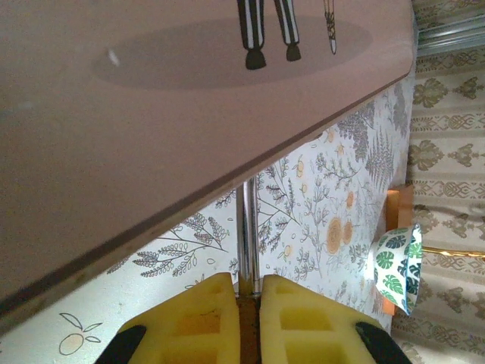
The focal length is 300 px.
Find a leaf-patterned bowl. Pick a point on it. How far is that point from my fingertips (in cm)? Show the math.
Where the fingertips would meet: at (250, 290), depth ≈ 9.4 cm
Leaf-patterned bowl: at (396, 253), depth ≈ 37.0 cm
Forward = object depth − fingertip depth = 37.0 − 9.4 = 27.6 cm
Right of the fingertips ≈ 18.9 cm
Down from the fingertips ≈ 5.5 cm
Distance = √(forward² + right² + down²) = √(27.6² + 18.9² + 5.5²) = 33.9 cm
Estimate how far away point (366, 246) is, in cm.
40.6
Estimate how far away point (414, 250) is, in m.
0.443
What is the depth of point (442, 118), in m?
0.626
